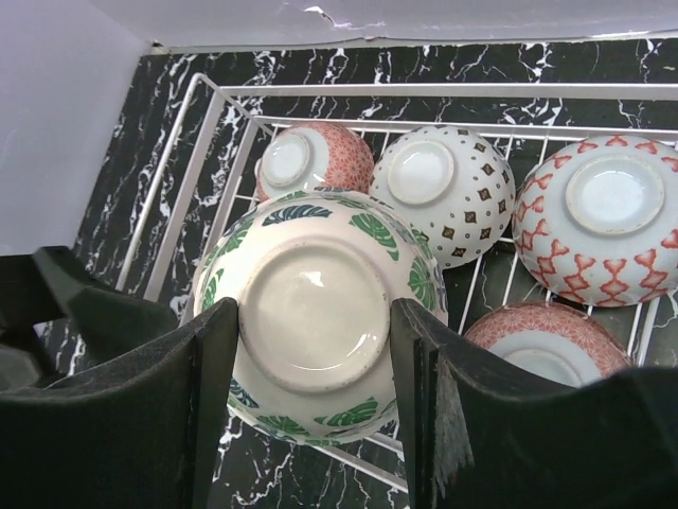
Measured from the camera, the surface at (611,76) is 34.4cm away.
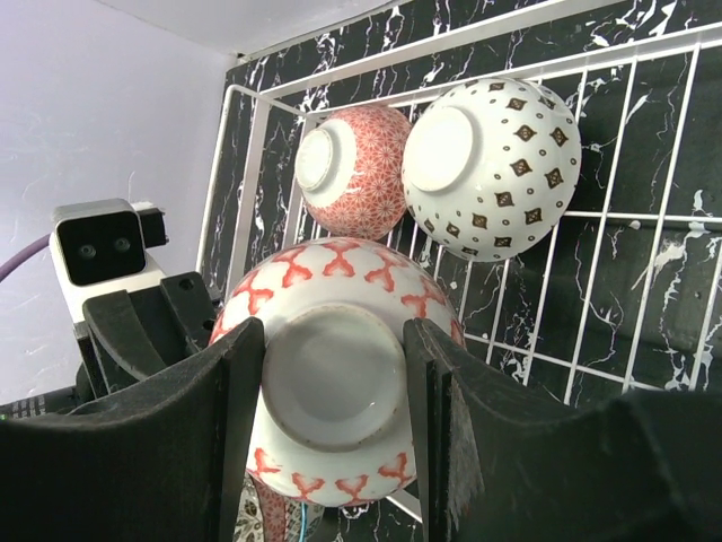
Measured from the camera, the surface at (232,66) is 70.6cm away.
